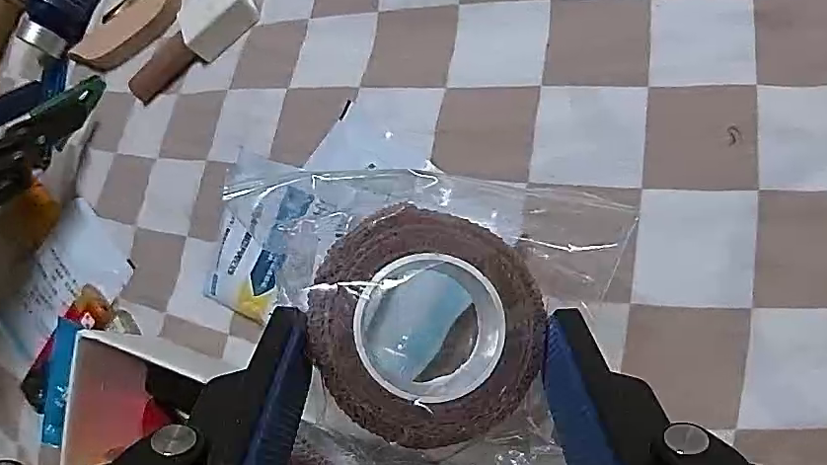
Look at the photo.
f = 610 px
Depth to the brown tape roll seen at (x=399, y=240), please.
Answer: Depth: 0.121 metres.
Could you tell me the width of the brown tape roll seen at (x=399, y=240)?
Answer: I'd estimate 0.048 metres.
